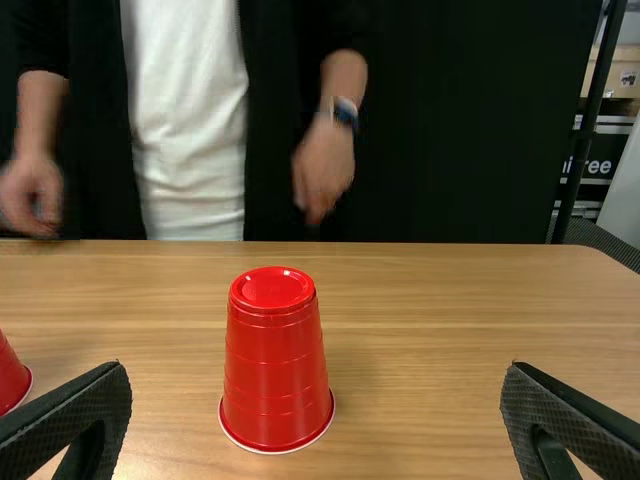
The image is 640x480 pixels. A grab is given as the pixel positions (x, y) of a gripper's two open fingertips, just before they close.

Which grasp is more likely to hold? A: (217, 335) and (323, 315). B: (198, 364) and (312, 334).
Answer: A

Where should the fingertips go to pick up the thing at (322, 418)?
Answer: [[211, 334], [334, 326]]

